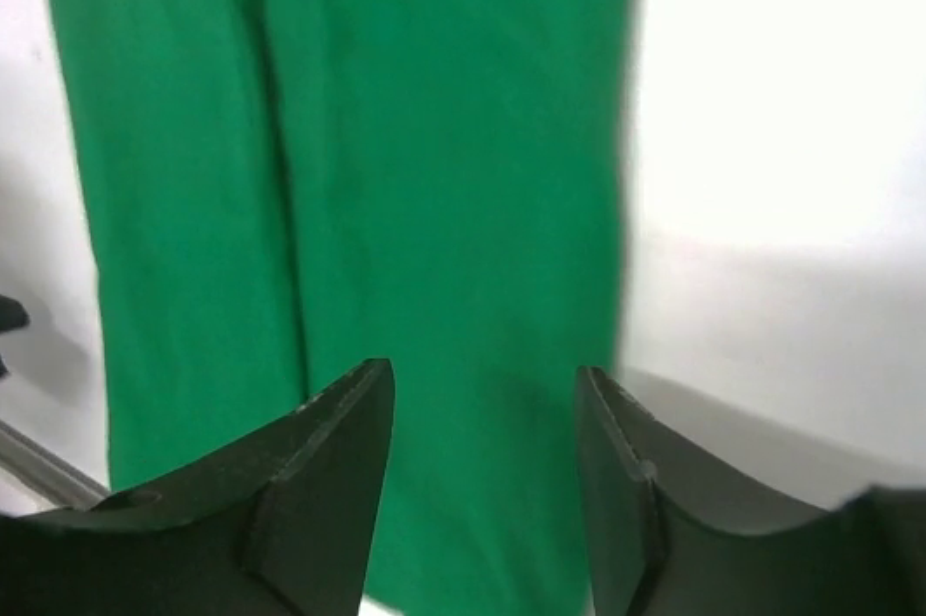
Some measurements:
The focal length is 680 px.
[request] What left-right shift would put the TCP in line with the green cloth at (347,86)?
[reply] Approximately 4 centimetres left.
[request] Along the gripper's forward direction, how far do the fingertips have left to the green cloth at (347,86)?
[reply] Around 9 centimetres to go.
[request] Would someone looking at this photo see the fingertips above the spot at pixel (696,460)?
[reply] Yes.
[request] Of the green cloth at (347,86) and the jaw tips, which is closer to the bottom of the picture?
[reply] The jaw tips are nearer the bottom of the picture than the green cloth at (347,86).
